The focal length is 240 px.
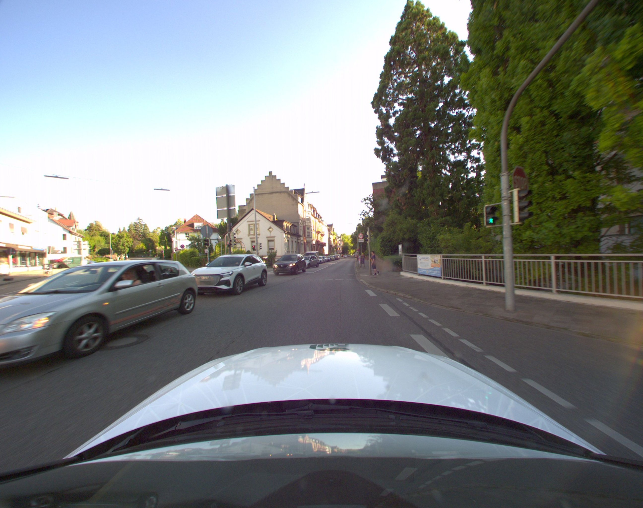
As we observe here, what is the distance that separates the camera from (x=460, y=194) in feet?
77.9

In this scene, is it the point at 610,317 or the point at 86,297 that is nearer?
the point at 86,297

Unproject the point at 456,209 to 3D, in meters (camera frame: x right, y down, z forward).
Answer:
(13.64, -4.43, 25.14)

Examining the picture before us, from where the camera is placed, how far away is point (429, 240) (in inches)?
668

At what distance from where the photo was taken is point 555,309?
608cm

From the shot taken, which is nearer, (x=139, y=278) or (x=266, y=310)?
(x=139, y=278)

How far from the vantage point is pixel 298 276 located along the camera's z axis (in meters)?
17.2

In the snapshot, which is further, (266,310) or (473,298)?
(473,298)

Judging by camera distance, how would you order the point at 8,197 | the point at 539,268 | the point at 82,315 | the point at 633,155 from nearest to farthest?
the point at 82,315 → the point at 633,155 → the point at 539,268 → the point at 8,197

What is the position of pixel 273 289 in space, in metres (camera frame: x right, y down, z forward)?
(-2.38, 1.63, 10.80)

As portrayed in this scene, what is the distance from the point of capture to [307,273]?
1932 centimetres

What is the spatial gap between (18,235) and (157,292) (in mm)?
42521

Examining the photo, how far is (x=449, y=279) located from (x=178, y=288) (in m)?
10.5

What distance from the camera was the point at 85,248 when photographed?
38.4 meters

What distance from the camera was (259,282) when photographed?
1163cm

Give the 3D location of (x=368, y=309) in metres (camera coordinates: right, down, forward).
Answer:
(1.20, 1.58, 6.78)

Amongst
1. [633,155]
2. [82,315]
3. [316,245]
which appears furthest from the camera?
[316,245]

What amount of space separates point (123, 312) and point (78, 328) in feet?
2.37

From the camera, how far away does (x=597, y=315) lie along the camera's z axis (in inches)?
215

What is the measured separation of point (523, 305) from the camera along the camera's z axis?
6.57 meters

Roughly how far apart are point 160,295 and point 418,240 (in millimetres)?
20206

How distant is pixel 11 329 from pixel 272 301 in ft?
17.7

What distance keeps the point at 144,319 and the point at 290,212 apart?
163 ft
